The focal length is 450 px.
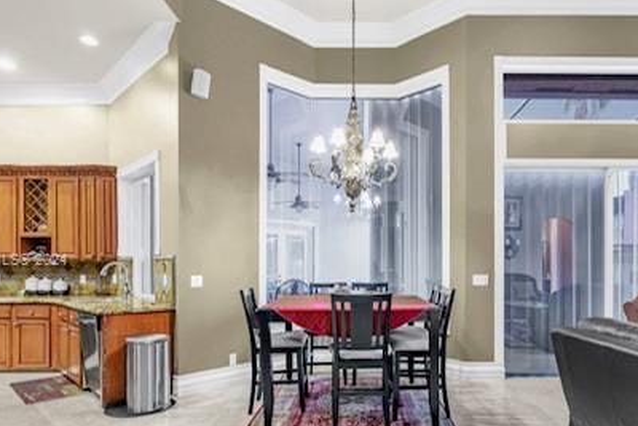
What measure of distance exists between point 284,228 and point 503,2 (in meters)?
3.50

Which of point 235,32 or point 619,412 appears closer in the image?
point 619,412

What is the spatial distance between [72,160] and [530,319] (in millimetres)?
5986

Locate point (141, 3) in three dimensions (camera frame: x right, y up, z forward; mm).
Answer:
(-1578, 1855, 4472)

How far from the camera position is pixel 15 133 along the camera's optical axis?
632 centimetres

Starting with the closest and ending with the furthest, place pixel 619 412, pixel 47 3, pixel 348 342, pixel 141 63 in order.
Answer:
pixel 619 412
pixel 348 342
pixel 47 3
pixel 141 63

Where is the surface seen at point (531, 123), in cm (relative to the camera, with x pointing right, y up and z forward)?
(235, 97, 491)

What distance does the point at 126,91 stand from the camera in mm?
5746

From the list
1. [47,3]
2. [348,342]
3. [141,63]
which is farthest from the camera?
[141,63]

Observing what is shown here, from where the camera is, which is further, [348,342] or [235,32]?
[235,32]

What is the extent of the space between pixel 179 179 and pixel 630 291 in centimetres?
503

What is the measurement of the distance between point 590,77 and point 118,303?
5.63m

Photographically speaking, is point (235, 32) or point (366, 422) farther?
point (235, 32)

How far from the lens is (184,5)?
15.8ft

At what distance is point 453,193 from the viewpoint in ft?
16.4

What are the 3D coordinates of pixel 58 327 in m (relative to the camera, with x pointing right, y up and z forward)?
(-2.95, -1.34, 5.32)

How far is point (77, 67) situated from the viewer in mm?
5768

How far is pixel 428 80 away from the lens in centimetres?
537

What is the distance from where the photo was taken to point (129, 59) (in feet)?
17.9

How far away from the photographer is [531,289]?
4908mm

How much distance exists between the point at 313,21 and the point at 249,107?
144 centimetres

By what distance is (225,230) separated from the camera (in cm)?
487

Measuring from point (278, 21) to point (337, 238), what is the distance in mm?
2590
